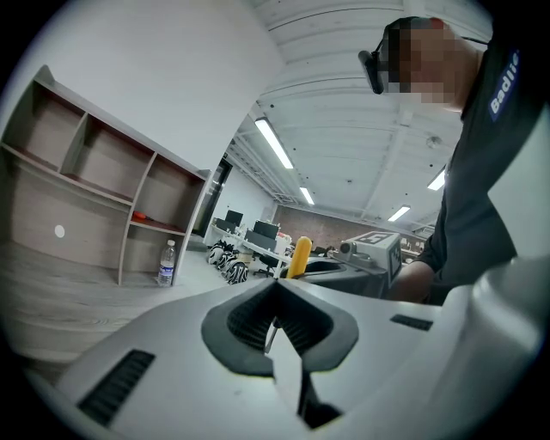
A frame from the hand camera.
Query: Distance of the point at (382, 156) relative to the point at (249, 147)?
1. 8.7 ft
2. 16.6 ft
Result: 1. 8.7 ft
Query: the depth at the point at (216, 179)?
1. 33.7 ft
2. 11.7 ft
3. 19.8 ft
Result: 2. 11.7 ft
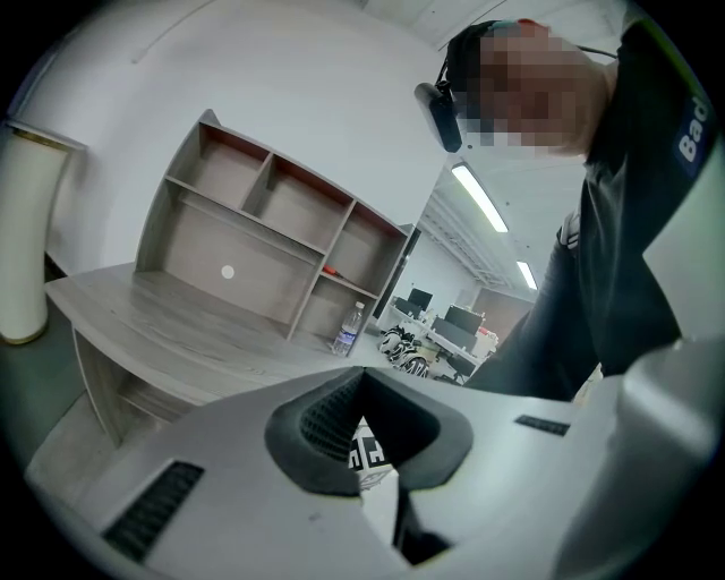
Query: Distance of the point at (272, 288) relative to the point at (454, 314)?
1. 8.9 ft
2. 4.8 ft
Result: 1. 8.9 ft
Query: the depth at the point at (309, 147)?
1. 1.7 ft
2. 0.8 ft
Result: 1. 1.7 ft
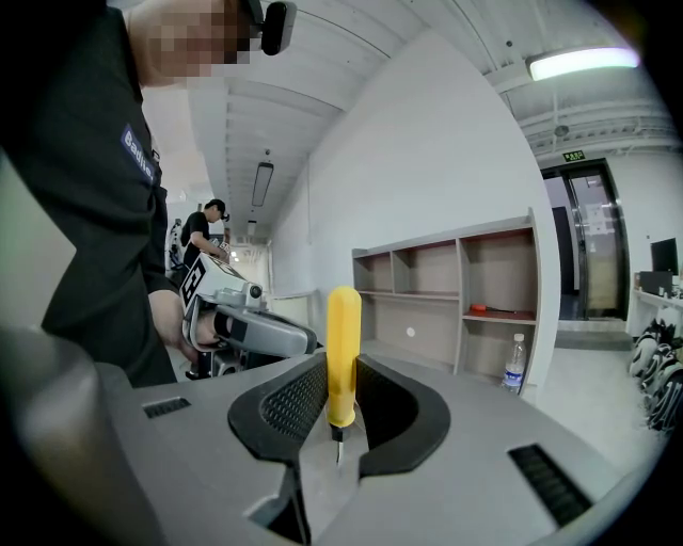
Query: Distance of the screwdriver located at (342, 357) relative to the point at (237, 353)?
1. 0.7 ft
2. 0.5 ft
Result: 2. 0.5 ft
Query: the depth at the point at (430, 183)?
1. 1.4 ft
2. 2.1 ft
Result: 2. 2.1 ft
